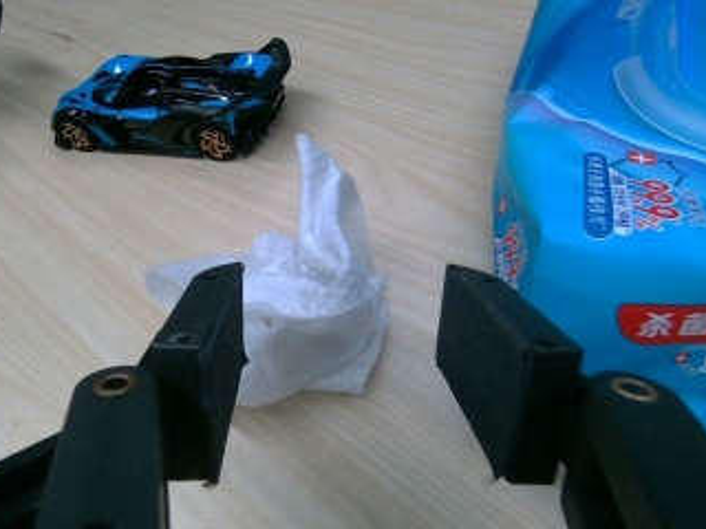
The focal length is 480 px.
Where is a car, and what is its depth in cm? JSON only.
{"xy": [170, 104], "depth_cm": 24.8}
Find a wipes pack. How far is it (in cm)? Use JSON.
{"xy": [627, 181], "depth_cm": 12.2}
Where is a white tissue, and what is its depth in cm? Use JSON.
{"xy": [316, 311], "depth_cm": 12.0}
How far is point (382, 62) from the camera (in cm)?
29.3
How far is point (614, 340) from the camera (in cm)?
11.3
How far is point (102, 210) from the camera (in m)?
0.243
